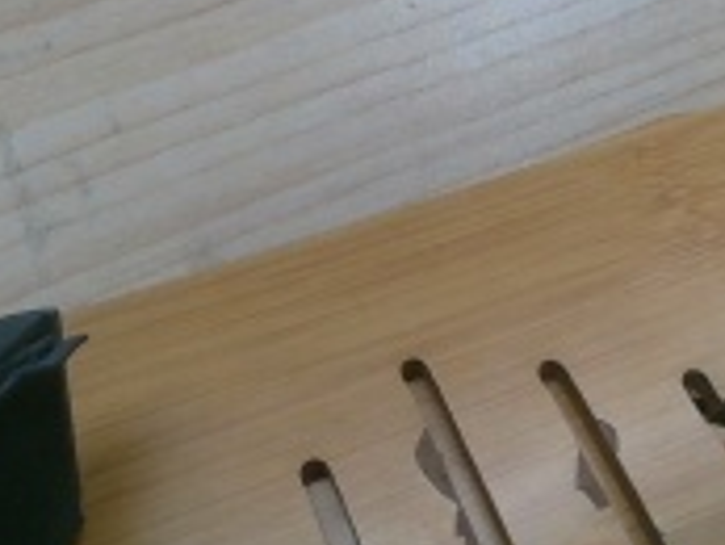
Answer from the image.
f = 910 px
the slotted wooden mat at (655, 257) observed depth	11.7 cm
farther of the point at (111, 454) and the point at (618, 182)	the point at (618, 182)
the point at (383, 90) distance to camera	14.4 cm
nearest pick (the point at (308, 44), the point at (513, 257))	the point at (513, 257)
nearest pick (the point at (308, 224), the point at (500, 446))	the point at (500, 446)
Distance (the slotted wooden mat at (655, 257), the point at (513, 257))	1.8 cm
